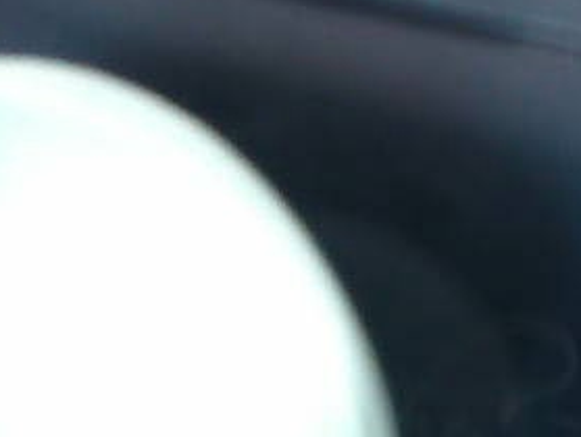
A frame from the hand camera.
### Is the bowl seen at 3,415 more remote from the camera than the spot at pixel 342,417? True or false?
True

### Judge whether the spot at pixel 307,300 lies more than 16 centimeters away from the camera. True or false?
False

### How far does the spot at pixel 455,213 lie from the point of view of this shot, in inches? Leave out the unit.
6.3

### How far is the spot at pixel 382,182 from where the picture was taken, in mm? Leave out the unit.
165

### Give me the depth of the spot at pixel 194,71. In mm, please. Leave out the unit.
182

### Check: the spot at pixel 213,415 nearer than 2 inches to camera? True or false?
False

